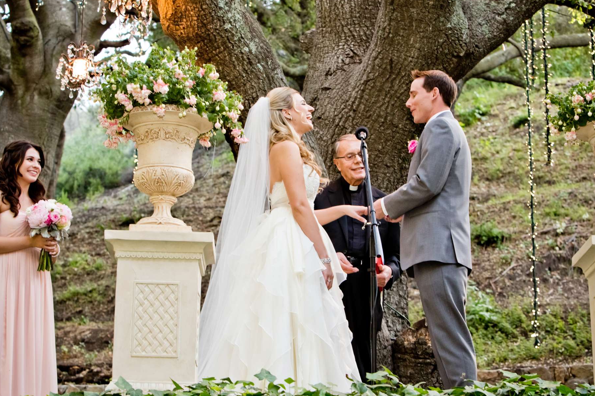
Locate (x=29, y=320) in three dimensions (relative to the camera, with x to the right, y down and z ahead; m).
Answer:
(-1.54, 0.70, 4.66)

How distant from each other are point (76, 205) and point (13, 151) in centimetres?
1245

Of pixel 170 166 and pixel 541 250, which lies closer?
pixel 170 166

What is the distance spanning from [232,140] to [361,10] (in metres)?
1.82

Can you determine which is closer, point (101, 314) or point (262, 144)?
point (262, 144)

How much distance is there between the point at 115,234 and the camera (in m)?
4.74

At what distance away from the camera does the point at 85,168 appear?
1893cm

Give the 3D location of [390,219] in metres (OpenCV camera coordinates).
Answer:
(0.53, 0.12, 4.67)

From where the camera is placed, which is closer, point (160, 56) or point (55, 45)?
point (160, 56)

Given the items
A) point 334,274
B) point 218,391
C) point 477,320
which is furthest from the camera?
point 477,320

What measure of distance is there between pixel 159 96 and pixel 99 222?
990cm

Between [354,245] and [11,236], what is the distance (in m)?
2.15

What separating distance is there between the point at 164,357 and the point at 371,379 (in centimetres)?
155

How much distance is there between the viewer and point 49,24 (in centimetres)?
1042

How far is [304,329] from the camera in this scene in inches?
172

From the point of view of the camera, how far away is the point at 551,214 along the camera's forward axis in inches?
493

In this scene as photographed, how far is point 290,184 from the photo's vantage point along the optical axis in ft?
15.4

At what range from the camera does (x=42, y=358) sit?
183 inches

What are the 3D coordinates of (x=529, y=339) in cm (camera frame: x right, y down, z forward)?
(277, 169, 972)

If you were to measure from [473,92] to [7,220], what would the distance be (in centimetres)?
1535

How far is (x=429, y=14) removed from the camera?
607 cm

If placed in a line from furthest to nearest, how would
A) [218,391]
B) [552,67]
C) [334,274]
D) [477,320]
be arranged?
1. [552,67]
2. [477,320]
3. [334,274]
4. [218,391]

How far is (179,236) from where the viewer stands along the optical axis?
4847mm
